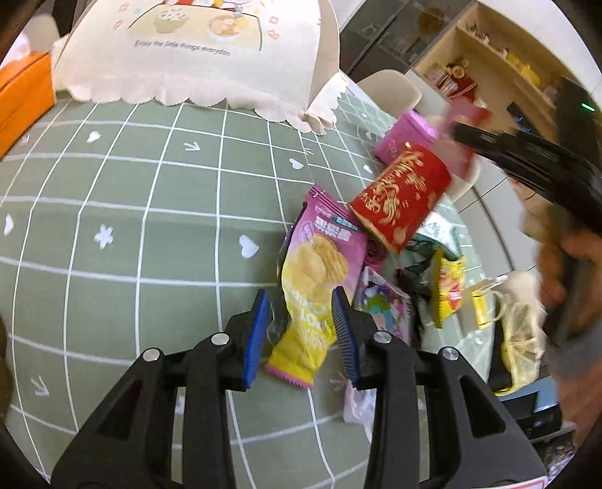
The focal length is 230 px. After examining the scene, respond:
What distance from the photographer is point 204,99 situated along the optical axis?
197mm

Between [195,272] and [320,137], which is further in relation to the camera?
[320,137]

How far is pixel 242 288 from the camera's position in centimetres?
13.9

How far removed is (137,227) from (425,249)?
0.927 feet

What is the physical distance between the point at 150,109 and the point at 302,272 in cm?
21.3

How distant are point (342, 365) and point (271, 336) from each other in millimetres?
57

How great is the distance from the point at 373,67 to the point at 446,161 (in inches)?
60.85

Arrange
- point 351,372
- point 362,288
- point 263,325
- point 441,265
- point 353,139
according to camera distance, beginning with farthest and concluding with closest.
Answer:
point 353,139 > point 441,265 > point 362,288 > point 263,325 > point 351,372

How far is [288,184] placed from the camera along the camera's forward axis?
0.664ft

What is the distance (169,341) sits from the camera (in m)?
0.103

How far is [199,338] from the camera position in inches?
4.41

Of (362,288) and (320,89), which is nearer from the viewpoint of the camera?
(362,288)

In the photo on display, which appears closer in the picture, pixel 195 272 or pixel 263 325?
pixel 263 325

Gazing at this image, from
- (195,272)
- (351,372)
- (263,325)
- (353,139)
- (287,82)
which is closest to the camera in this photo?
(351,372)

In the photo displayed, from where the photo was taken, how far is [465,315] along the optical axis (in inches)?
9.63

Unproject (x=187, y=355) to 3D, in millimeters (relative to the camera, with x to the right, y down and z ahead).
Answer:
(-42, 43, 71)

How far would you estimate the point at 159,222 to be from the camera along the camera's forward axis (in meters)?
0.131

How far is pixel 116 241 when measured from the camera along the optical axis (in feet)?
0.360

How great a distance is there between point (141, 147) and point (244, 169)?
94mm

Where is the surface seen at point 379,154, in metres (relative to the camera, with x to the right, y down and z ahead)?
(0.126, -0.133, 0.326)

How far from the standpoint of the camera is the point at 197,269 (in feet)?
0.428

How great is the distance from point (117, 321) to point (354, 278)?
159 millimetres

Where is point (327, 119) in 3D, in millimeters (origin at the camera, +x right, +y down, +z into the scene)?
(42, -173, 297)
